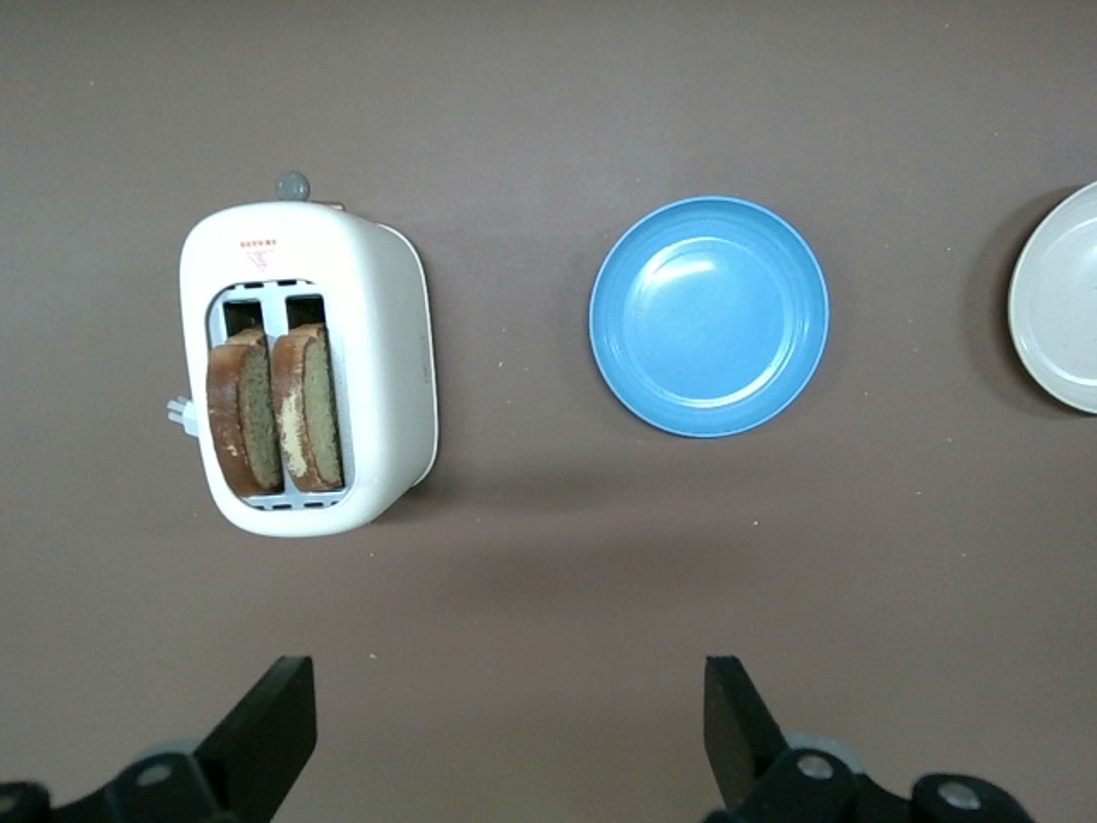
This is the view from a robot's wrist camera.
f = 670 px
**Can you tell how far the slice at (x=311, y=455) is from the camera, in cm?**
39.3 cm.

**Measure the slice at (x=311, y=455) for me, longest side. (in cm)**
10.0 cm.

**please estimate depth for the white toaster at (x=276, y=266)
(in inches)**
16.2 in.

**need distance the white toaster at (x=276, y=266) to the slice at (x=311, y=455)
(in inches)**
4.8 in.

